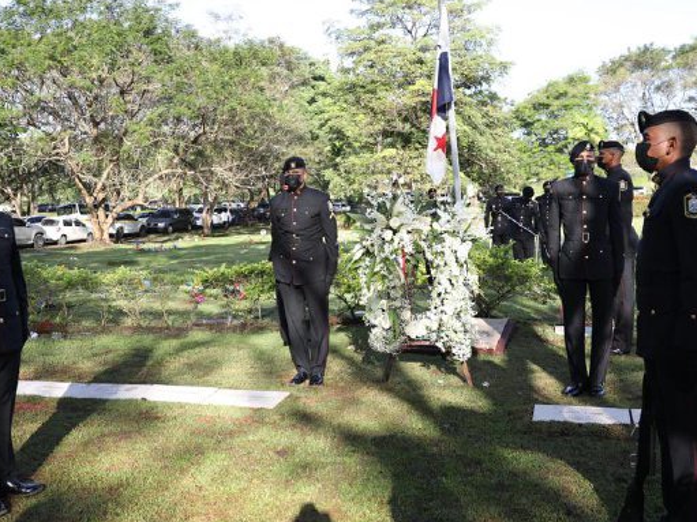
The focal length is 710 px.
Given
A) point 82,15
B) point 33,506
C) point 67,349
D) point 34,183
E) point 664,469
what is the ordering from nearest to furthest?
point 664,469, point 33,506, point 67,349, point 82,15, point 34,183

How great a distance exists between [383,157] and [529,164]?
983 inches

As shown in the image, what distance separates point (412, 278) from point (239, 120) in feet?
95.2

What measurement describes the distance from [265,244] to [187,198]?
49823mm

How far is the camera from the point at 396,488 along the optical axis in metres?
4.64

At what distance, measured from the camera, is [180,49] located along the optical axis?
3427 cm

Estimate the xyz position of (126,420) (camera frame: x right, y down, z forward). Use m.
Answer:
(-1.97, 1.41, 6.36)

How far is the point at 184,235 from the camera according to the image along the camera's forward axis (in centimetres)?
4200

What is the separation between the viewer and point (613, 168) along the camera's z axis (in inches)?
311

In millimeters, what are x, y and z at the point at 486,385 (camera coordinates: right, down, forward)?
(1364, 1227, 6989)

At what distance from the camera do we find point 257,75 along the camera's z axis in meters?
34.5

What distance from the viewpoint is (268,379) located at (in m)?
7.54

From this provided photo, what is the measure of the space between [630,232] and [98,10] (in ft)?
95.9

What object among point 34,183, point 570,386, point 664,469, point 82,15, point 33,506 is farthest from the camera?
point 34,183

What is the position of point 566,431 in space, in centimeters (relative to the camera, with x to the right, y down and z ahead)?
(171, 134, 553)

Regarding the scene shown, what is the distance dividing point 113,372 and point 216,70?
88.7ft

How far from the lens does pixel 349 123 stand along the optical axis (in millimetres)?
36309

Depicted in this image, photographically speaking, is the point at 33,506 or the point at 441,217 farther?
the point at 441,217

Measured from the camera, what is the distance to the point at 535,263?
32.9ft

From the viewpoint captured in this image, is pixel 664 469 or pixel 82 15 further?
pixel 82 15

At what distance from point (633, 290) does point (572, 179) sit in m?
2.25

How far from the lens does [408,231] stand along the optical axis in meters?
6.94

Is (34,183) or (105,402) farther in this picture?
(34,183)
